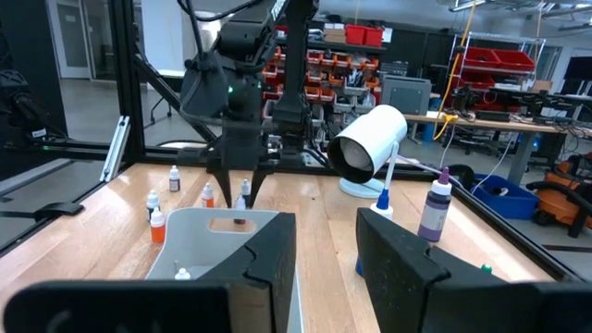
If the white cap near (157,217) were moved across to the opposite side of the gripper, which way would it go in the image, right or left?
right
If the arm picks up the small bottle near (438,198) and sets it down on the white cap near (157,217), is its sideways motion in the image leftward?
yes
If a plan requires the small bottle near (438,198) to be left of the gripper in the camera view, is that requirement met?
no
